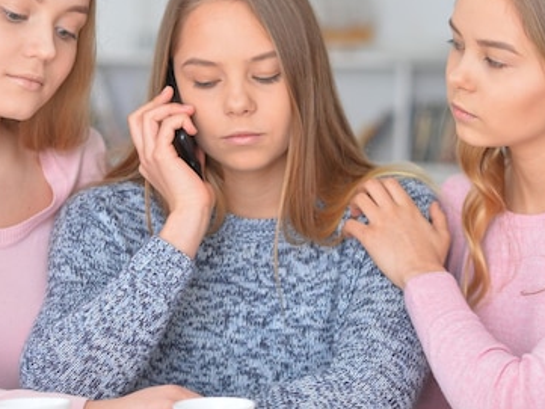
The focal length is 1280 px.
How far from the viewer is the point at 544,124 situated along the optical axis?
5.71 feet

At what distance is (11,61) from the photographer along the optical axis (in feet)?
5.98

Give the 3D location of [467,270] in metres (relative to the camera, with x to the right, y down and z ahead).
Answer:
(0.28, 0.10, 1.86)

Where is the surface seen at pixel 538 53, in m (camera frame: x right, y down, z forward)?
(0.35, -0.20, 1.70)

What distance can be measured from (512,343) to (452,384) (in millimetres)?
228

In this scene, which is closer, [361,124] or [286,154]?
[286,154]

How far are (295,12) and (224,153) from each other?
0.23m

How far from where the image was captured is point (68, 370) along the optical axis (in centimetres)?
168

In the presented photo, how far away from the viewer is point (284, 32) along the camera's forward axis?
1.87 meters

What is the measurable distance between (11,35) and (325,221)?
1.76 ft

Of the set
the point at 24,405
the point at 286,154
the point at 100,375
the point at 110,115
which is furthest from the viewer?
the point at 110,115

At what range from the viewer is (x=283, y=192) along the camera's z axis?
1934mm

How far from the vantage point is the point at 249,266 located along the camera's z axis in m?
1.91

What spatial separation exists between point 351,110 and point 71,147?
3.03 meters

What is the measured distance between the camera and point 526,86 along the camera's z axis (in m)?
1.70

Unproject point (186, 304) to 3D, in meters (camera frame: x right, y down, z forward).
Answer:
(-0.13, 0.15, 1.89)

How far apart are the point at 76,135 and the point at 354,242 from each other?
1.69ft

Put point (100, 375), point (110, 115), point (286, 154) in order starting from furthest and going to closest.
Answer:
point (110, 115), point (286, 154), point (100, 375)

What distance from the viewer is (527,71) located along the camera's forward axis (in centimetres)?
170

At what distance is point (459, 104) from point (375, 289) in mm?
285

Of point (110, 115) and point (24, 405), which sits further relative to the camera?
point (110, 115)

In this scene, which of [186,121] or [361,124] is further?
[361,124]

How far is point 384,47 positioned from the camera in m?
4.92
